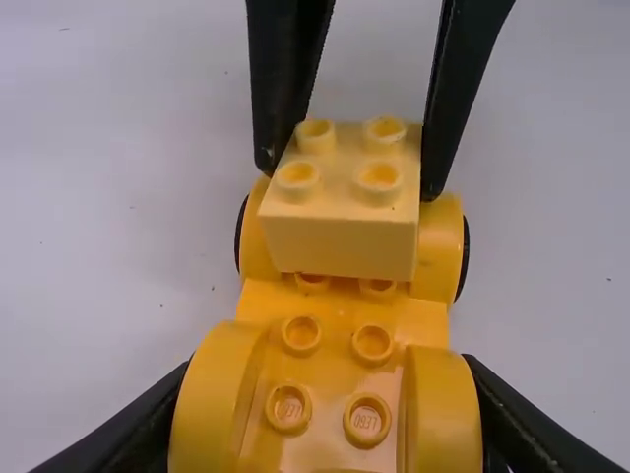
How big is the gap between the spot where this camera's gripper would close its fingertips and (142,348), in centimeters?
5.4

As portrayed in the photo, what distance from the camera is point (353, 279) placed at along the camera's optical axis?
9.7 cm

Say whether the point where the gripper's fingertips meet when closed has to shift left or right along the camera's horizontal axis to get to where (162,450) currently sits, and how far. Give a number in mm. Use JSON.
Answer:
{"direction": "left", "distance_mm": 29}

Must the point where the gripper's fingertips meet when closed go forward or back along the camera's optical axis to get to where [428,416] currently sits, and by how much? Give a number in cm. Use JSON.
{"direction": "back", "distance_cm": 2.8}

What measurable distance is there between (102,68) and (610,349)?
0.803 ft

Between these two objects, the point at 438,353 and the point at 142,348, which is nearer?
the point at 438,353

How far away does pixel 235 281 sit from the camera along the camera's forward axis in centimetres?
12.2

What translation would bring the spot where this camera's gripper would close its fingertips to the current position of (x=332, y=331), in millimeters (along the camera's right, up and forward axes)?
(2, 13, -6)

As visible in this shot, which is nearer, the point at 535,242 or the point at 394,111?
the point at 535,242

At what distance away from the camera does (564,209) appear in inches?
5.55

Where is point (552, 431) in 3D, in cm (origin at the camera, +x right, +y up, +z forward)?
(3.6, -3.0, 6.0)

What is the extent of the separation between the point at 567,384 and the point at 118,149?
7.03 inches

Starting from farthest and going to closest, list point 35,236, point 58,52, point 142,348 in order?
1. point 58,52
2. point 35,236
3. point 142,348

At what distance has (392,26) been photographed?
0.225 m

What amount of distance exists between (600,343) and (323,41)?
120 mm

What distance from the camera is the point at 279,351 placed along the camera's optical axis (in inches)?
3.38

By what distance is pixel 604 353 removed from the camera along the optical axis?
10.9 centimetres

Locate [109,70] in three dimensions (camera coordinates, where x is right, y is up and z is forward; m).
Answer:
(-0.109, 0.087, 0.195)

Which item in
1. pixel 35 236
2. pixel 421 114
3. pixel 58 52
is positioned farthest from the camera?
pixel 58 52

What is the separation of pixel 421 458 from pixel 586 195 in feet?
0.422

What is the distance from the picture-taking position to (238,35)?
8.51 inches

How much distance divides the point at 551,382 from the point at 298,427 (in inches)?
2.88

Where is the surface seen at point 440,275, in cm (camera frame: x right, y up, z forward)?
(2.8, -0.8, 9.2)

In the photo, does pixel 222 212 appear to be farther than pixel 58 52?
No

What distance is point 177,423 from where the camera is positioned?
6.8 cm

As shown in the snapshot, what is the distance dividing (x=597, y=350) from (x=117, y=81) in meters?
0.226

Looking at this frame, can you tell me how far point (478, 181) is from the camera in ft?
0.489
